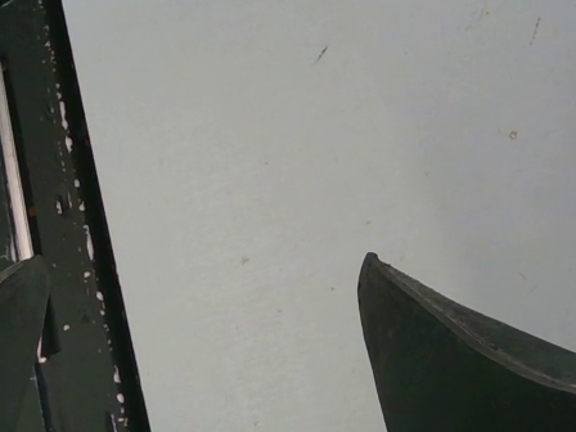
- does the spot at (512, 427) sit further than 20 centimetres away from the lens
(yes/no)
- No
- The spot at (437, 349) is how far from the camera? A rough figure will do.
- Around 10 centimetres
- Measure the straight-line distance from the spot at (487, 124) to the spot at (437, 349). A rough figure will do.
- Around 24 centimetres
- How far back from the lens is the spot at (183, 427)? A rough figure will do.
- Around 33 centimetres
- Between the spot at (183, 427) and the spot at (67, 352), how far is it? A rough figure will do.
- Around 9 centimetres
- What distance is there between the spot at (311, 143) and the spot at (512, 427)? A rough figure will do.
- Around 27 centimetres
